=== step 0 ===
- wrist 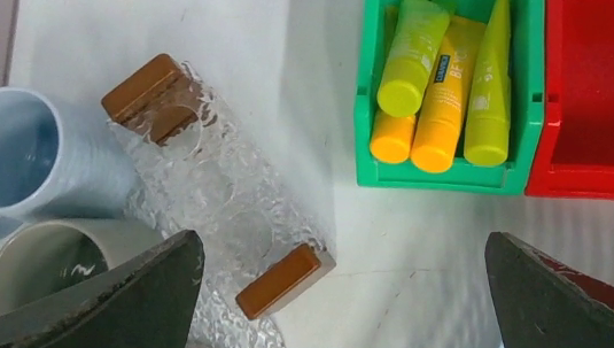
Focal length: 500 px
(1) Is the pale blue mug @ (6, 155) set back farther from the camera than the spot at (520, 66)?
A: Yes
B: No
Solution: A
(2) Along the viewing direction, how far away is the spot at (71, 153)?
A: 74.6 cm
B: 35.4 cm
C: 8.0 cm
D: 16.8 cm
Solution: B
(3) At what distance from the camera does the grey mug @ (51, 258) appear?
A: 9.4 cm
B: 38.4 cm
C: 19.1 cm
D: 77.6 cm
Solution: B
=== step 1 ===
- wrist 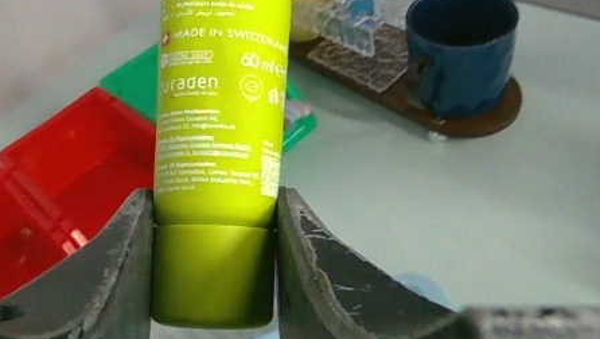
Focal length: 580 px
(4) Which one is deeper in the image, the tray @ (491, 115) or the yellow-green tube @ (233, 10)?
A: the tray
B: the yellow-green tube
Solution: A
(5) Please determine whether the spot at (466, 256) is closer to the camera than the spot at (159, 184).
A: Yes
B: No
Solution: B
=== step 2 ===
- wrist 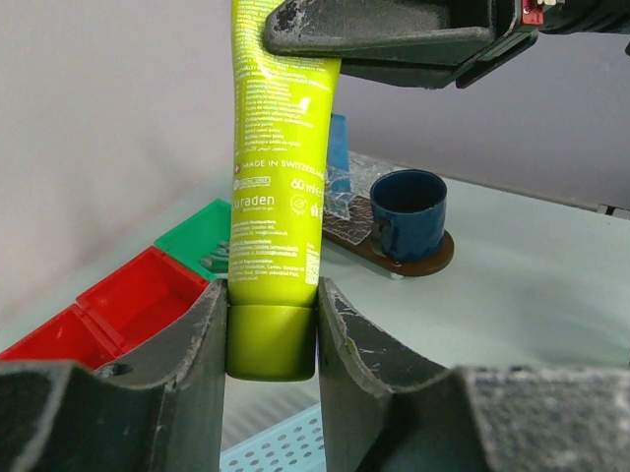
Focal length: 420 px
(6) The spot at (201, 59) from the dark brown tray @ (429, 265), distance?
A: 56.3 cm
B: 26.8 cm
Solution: A
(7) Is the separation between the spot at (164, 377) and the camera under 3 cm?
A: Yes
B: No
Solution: B
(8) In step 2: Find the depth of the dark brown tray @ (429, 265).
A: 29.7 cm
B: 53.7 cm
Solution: B
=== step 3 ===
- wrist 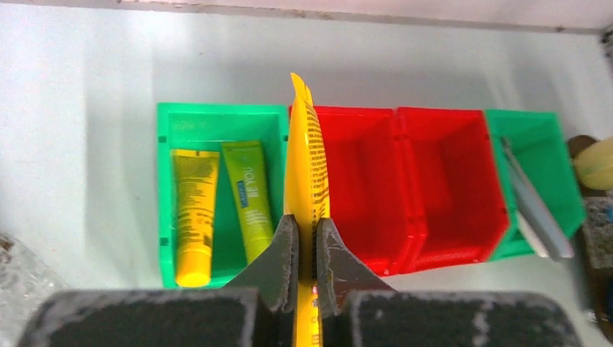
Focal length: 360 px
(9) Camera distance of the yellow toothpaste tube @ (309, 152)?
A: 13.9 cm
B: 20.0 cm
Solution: A
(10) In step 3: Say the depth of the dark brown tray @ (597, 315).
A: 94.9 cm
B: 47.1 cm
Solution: B
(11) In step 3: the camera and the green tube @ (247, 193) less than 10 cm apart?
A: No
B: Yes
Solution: A
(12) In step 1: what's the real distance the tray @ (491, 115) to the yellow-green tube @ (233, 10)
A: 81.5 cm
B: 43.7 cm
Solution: B
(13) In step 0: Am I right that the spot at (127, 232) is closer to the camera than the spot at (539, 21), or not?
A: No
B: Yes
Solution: A
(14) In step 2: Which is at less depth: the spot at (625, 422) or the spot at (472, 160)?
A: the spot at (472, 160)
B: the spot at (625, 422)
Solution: B
